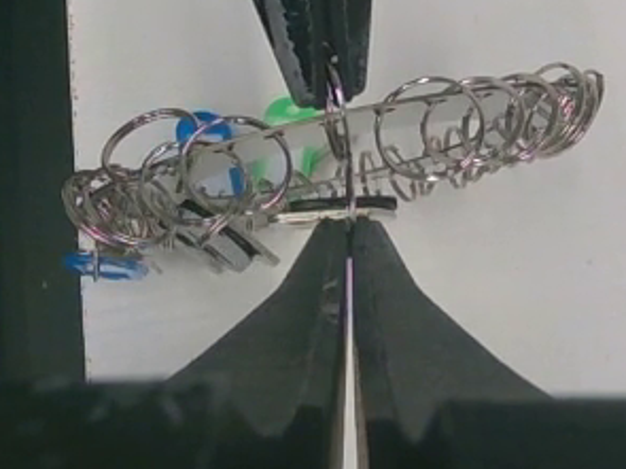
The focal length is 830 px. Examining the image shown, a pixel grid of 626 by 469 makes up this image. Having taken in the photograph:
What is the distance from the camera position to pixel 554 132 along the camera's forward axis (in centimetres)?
18.7

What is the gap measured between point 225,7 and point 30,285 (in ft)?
0.451

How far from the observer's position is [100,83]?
0.338 metres

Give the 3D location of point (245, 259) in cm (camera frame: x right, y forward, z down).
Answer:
(-2.6, 32.6, 0.9)

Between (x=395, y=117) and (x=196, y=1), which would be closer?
(x=395, y=117)

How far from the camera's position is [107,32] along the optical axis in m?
0.341

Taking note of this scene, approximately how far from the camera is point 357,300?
0.107 meters

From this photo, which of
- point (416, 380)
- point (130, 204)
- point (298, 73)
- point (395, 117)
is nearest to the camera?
point (416, 380)

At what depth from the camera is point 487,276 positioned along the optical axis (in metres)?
0.349

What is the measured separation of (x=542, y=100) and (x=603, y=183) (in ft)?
0.640

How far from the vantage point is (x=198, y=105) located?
1.120 ft

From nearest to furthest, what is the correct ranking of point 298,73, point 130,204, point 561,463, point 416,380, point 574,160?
point 561,463 < point 416,380 < point 298,73 < point 130,204 < point 574,160

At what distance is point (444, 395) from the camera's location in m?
0.077

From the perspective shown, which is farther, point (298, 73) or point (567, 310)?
point (567, 310)

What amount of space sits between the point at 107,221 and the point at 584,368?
0.227 meters

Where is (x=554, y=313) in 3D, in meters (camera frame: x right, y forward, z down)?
(0.103, 0.351, 0.033)

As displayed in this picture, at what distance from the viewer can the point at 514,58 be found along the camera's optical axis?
36.2 cm

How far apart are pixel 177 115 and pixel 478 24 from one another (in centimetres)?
14.1

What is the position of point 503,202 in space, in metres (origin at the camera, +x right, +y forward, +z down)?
(0.082, 0.354, -0.014)

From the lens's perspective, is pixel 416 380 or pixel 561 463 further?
pixel 416 380

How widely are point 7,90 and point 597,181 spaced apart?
9.95 inches

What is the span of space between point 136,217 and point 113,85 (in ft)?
0.514

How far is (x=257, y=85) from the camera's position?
0.345 metres
